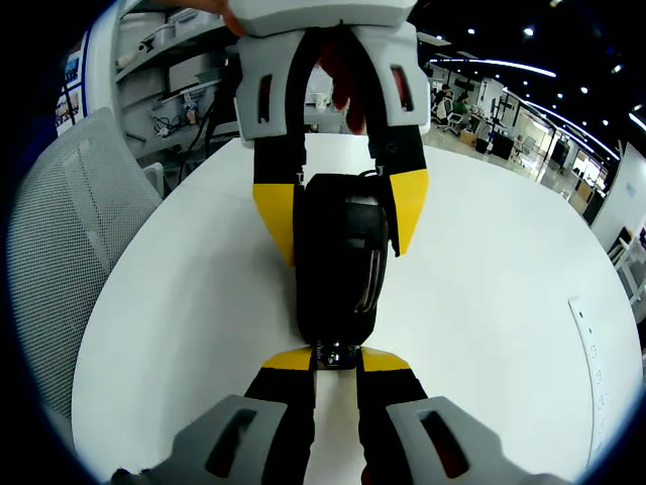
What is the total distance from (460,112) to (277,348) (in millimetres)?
5599

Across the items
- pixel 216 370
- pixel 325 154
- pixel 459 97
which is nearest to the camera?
pixel 216 370

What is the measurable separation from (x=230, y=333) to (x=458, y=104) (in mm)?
5688

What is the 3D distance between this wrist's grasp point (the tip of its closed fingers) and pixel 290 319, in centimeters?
3.8

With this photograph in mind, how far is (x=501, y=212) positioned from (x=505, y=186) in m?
0.163

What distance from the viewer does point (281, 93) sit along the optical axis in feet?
0.262

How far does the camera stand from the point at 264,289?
158 mm

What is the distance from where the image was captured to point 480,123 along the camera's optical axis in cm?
313.2

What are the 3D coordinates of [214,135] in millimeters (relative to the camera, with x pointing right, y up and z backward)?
(-579, 557, -846)

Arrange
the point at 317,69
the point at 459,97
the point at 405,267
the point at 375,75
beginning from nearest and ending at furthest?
1. the point at 375,75
2. the point at 405,267
3. the point at 317,69
4. the point at 459,97

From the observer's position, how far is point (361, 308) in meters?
0.108

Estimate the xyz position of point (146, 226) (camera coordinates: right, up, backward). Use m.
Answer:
(-0.243, 0.028, -0.204)

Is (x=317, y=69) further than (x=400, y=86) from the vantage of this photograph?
Yes

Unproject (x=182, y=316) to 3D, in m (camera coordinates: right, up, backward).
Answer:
(-0.117, -0.054, -0.133)

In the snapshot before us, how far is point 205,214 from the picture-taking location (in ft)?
0.723

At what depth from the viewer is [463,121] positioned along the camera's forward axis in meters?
3.587

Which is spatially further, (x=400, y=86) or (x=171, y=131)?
(x=171, y=131)

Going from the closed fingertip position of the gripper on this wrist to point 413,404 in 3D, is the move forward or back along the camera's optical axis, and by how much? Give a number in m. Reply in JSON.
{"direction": "back", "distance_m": 0.071}

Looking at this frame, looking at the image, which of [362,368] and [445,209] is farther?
[445,209]

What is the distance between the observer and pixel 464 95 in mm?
3627

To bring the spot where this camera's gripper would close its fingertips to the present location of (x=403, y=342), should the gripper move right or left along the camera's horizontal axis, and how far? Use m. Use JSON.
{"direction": "right", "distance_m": 0.046}

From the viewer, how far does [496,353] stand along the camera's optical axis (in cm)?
11.9

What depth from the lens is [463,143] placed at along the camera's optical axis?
11.120 ft

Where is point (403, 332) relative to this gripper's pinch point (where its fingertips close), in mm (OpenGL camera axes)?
(47, 2, -12)

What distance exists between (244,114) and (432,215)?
0.740 feet

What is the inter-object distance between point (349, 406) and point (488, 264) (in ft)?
0.639

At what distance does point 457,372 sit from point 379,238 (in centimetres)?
11.5
